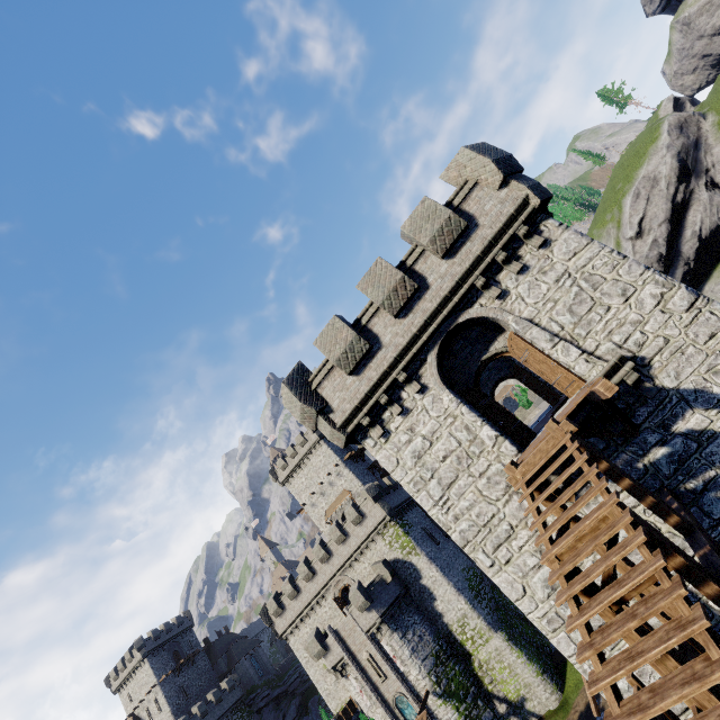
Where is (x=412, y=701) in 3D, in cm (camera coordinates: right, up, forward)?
(458, -2986, 3148)

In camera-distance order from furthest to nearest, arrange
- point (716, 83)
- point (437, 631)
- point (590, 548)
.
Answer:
point (716, 83) > point (437, 631) > point (590, 548)

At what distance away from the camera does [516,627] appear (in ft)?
115

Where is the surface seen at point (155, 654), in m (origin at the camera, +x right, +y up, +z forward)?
(-36.48, -52.56, 64.31)

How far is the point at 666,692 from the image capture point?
4.00 metres

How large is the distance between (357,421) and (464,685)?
34.3 metres

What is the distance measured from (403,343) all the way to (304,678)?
8148cm

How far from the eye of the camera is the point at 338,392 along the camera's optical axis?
12953 millimetres

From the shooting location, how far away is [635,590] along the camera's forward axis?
570 centimetres

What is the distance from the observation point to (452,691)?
31516 mm

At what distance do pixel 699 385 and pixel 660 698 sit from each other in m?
8.16

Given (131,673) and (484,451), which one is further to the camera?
(131,673)

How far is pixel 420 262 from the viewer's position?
1243 cm

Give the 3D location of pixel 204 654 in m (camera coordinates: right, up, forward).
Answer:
(-30.03, -56.69, 69.38)

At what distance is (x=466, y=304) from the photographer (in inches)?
474

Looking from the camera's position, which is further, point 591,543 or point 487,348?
point 487,348

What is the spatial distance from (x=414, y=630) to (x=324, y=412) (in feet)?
106

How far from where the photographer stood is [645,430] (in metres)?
9.59

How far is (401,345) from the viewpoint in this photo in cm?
1222

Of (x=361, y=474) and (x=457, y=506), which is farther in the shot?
(x=361, y=474)

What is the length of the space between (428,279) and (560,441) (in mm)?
6679

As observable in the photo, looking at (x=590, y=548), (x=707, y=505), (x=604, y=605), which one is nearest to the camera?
(x=604, y=605)

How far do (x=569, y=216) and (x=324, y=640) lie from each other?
8155 cm
